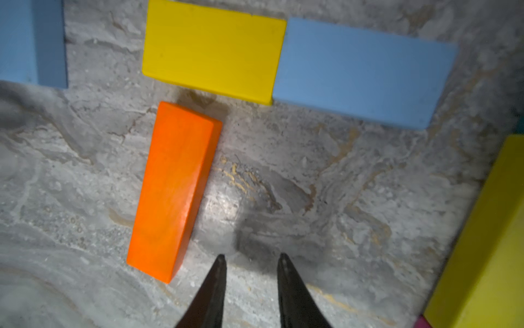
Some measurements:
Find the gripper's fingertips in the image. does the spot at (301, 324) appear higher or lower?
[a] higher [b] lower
[b]
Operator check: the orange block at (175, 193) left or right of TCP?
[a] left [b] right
[a]
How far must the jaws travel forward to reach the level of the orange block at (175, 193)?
13 mm
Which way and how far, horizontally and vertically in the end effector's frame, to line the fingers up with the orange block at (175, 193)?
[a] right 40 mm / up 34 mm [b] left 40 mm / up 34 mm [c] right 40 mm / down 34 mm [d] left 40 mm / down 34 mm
[b]
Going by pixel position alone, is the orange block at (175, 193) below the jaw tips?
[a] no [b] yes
[a]
